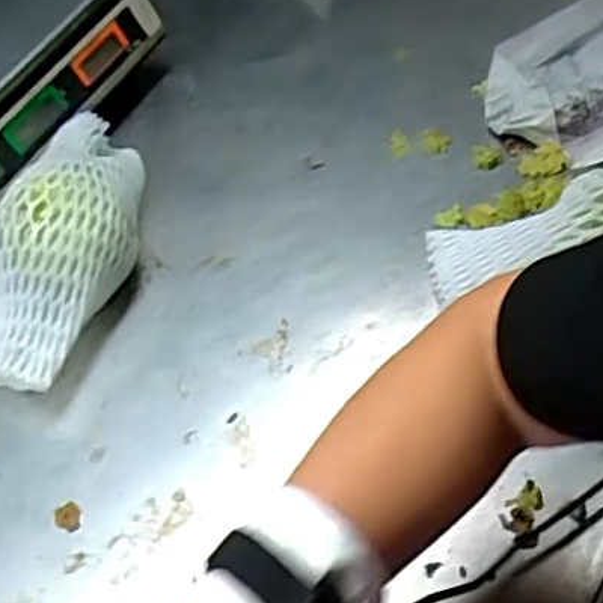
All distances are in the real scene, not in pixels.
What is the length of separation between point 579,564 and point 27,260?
0.409m

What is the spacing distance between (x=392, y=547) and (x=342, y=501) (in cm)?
3.4

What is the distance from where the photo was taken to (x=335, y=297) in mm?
639

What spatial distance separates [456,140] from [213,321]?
0.841 feet

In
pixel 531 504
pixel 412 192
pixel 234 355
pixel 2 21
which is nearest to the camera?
pixel 531 504

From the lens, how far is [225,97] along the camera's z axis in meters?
0.762

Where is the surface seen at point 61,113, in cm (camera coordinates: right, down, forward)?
(-20.2, -15.8, 71.2)

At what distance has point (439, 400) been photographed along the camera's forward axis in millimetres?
367

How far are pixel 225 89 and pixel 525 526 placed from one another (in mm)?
464

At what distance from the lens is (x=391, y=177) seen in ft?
2.285

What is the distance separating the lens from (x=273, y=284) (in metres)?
0.649

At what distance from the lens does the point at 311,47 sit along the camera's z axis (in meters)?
0.819

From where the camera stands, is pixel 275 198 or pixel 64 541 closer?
pixel 64 541

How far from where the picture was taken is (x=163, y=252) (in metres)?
0.681

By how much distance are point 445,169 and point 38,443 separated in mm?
379

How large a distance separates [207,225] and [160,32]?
0.220 metres

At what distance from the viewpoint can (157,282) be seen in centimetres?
66.6

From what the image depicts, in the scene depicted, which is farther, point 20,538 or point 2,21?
point 2,21

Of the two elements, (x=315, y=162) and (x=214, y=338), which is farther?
(x=315, y=162)

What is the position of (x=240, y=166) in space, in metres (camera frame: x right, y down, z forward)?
(-0.052, -0.115, 0.717)

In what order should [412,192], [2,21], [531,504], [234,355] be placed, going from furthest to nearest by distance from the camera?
[2,21]
[412,192]
[234,355]
[531,504]

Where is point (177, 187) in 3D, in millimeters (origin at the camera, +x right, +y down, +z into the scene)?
(-104, -95, 706)

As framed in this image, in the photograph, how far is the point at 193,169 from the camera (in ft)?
2.341
